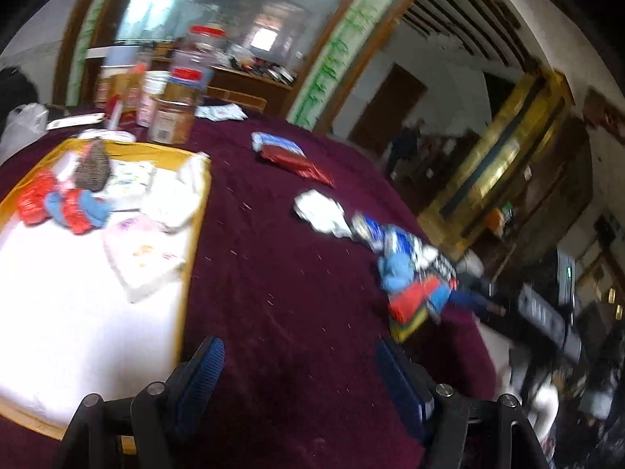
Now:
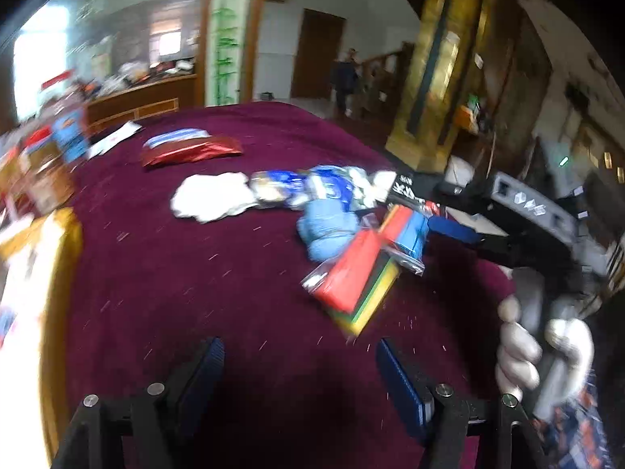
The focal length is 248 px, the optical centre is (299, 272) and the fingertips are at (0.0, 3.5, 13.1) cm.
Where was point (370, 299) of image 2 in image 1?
[412, 324]
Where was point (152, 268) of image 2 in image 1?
[275, 248]
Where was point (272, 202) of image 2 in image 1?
[362, 238]
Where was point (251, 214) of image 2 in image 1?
[346, 241]
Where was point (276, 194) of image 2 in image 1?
[366, 234]
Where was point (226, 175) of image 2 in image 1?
[333, 203]
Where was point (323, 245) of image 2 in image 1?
[393, 281]
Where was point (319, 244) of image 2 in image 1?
[391, 280]
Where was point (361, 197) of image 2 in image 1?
[415, 261]
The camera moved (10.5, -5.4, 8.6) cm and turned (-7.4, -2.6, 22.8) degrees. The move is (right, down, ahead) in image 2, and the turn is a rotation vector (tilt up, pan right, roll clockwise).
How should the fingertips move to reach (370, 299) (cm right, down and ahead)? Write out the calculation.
In image 1: (412, 324)
Lens distortion: too large to triangulate
Depth ≈ 18.9 cm
Right of the camera ≈ 5.6 cm
Down from the camera ≈ 2.1 cm
From the fingertips = (right, down, depth) - fingertips = (5.6, 2.1, 18.9) - (0.0, 3.5, 13.1) = (5.6, -1.4, 5.8) cm
Between the fingers? no
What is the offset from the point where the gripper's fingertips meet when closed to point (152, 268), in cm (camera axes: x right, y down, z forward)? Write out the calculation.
In image 1: (275, 248)
Lens distortion: too large to triangulate
Depth ≈ 20.3 cm
Right of the camera ≈ -13.8 cm
Down from the camera ≈ -0.3 cm
From the fingertips = (right, down, depth) - fingertips = (-13.8, -0.3, 20.3) - (0.0, 3.5, 13.1) = (-13.8, -3.8, 7.2) cm
Between the fingers? no
